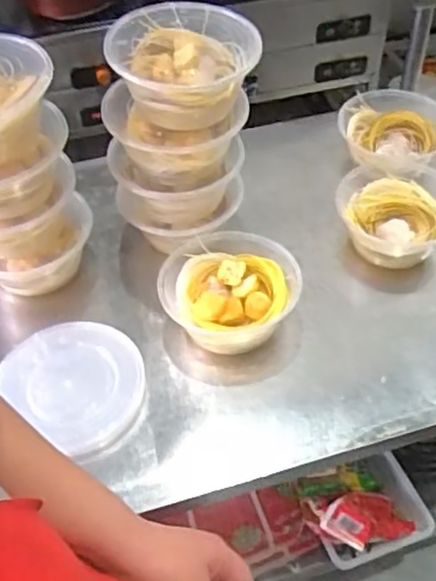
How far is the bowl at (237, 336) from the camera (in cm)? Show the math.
Opposite edges: (156, 290), (302, 290)
Actual size ≈ 18.2 cm
Apparent size = 302 − 156 = 146 px
Focal length ≈ 650 px
Distance from the camera = focal length × actual size ÷ apparent size = 650 × 18.2 ÷ 146 = 81.0 cm
